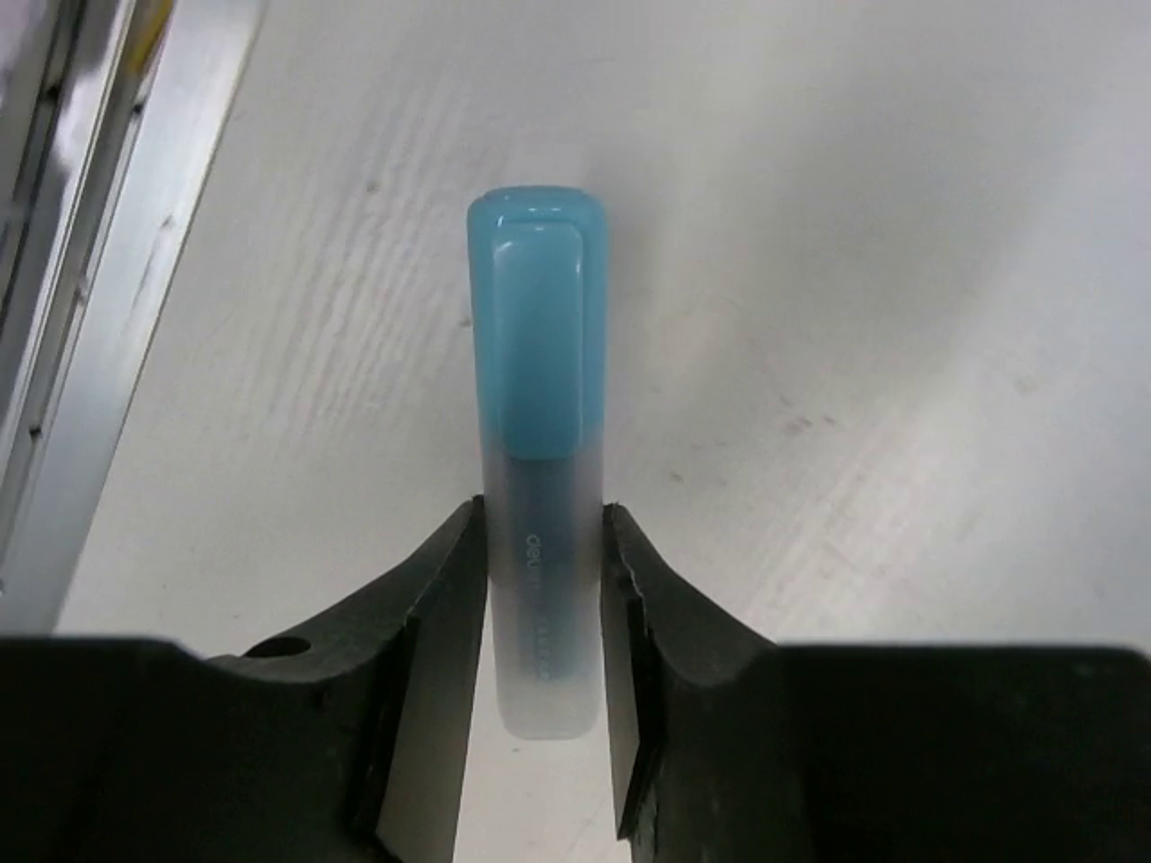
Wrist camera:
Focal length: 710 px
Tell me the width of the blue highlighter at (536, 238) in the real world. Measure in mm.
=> ~22 millimeters
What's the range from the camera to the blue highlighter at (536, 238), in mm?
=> ~112 millimeters
